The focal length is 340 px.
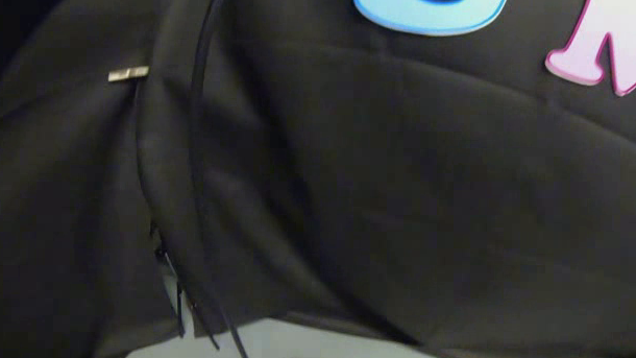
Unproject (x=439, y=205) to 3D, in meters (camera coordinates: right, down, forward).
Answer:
(0.242, 0.057, 0.633)

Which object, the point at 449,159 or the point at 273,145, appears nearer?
the point at 449,159

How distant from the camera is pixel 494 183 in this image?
1.845 feet

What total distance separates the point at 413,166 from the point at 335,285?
473 mm

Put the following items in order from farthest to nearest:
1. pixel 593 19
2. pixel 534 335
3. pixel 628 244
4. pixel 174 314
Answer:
pixel 174 314
pixel 534 335
pixel 628 244
pixel 593 19

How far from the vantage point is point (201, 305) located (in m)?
1.090

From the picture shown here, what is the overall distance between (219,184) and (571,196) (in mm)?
840

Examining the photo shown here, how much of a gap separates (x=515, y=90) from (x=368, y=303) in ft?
2.360

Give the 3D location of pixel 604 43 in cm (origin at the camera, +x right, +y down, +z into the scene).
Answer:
(42.8, -30.5, 37.3)

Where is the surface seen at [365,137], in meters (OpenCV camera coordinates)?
(0.087, -0.091, 0.643)

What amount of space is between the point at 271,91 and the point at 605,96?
643 millimetres

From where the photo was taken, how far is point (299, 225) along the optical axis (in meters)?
0.844

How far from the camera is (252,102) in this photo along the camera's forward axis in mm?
739

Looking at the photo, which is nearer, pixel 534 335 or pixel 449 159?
pixel 449 159

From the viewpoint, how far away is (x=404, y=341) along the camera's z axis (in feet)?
3.188

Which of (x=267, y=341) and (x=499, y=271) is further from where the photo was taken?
(x=267, y=341)

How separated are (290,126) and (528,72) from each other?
470mm

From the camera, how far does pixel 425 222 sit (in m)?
0.666

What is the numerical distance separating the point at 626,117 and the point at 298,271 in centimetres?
91.8

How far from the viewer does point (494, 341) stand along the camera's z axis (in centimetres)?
74.9

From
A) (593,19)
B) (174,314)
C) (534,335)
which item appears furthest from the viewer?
(174,314)

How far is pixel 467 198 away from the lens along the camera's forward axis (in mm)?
601

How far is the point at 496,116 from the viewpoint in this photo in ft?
1.677
